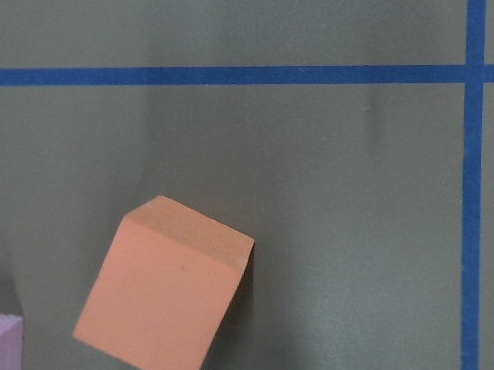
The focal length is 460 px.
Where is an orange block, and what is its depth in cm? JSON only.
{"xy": [172, 271], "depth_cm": 20.7}
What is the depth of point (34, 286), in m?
0.281
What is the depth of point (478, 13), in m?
0.253
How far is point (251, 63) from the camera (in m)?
0.264
